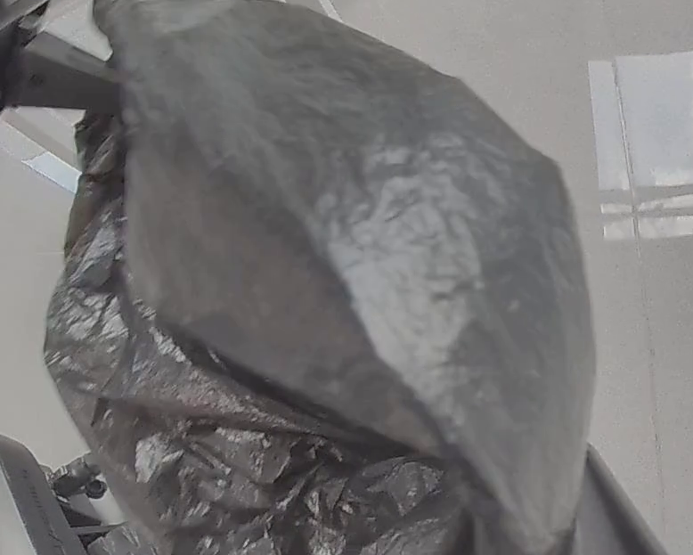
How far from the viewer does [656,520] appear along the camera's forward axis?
29.7 cm

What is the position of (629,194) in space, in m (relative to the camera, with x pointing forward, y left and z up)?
(0.374, -0.262, 0.075)

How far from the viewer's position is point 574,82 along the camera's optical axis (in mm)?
437

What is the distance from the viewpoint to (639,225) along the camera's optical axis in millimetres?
362

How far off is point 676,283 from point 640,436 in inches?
5.43

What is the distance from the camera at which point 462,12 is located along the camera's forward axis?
0.547 m

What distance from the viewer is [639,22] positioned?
0.413 metres

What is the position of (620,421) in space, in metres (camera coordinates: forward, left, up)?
(0.331, -0.212, -0.128)

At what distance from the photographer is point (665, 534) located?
0.950ft

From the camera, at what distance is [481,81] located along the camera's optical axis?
497 millimetres

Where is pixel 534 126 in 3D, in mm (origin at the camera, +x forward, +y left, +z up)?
(446, -192, 160)

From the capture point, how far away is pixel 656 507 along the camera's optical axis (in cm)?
29.8

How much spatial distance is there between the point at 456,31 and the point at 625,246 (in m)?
0.365

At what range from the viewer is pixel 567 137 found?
1.387 feet
